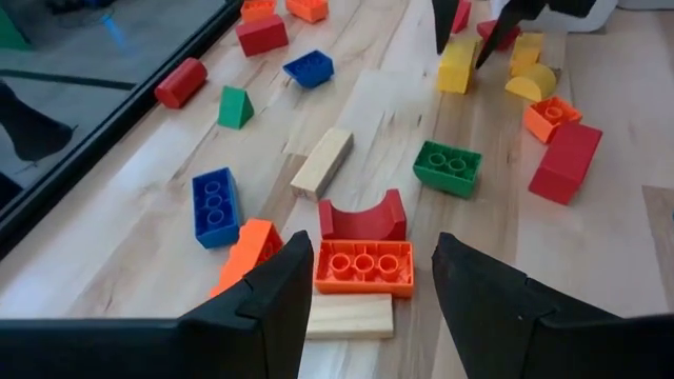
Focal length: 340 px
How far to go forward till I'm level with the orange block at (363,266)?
I'd say 4.1 inches.
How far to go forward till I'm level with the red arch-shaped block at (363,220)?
I'd say 5.6 inches.
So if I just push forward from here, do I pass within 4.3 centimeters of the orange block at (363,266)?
No
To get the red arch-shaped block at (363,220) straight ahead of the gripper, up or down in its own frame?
Move the gripper down.
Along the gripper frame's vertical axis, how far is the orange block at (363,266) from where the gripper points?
Move the gripper 2.8 inches down.
